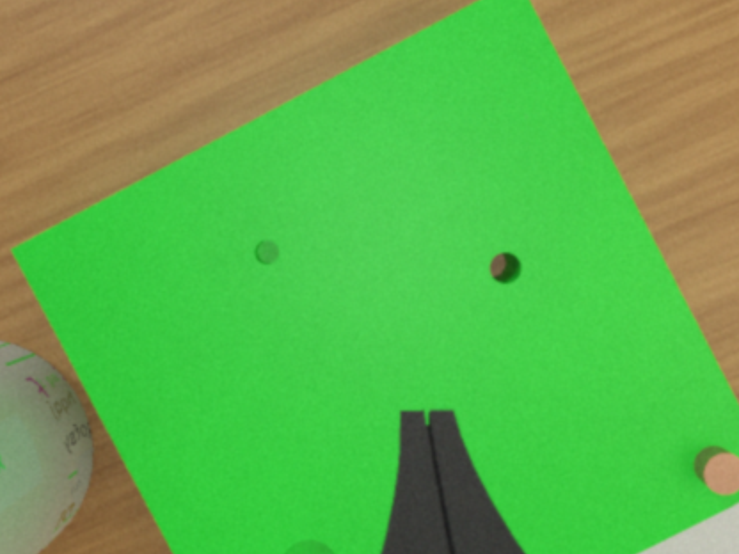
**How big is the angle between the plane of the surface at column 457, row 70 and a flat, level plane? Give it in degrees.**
0

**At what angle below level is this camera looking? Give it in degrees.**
85

